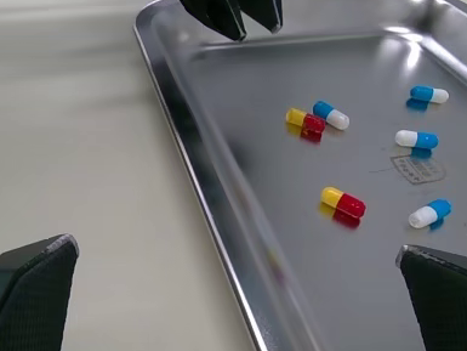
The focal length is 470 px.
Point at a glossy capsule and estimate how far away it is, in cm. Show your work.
Location: (342, 202)
Opposite edges: (322, 192), (364, 213)
Apparent size = √((364 − 322)² + (213 − 192)²) = 47 px
True size ≈ 1.9 cm
Distance = focal length × true size ÷ apparent size = 470 × 1.9 ÷ 47 = 19.0 cm
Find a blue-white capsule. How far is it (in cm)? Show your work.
Location: (326, 111)
Opposite edges: (314, 104), (347, 125)
Apparent size = √((347 − 314)² + (125 − 104)²) = 39 px
True size ≈ 2.0 cm
Distance = focal length × true size ÷ apparent size = 470 × 2.0 ÷ 39 = 24.1 cm
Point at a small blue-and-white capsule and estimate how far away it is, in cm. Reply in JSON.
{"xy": [439, 208], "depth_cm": 19.1}
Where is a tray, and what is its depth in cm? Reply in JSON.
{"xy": [315, 279], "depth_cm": 16.7}
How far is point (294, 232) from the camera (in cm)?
18.2
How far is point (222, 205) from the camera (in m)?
0.162
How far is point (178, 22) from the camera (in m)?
0.276
